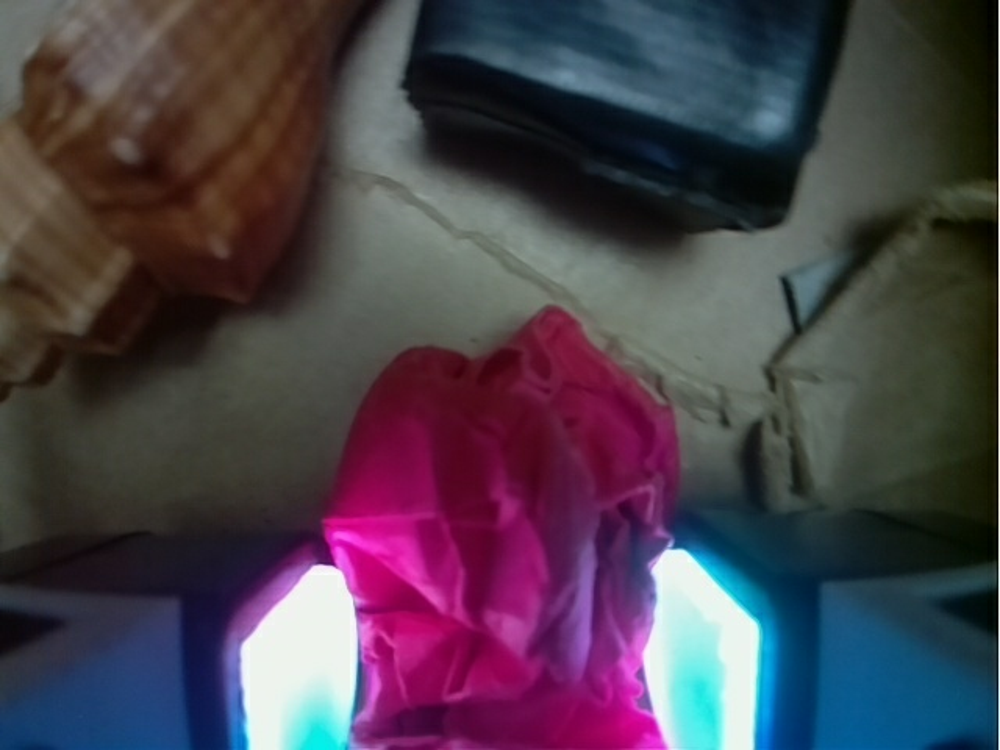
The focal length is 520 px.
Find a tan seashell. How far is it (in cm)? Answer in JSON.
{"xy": [141, 174], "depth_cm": 3.8}
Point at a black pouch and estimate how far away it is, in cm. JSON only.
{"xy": [625, 77], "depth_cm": 4.6}
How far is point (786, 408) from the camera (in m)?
0.076
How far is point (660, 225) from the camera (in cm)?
7.2
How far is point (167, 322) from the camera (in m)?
0.070
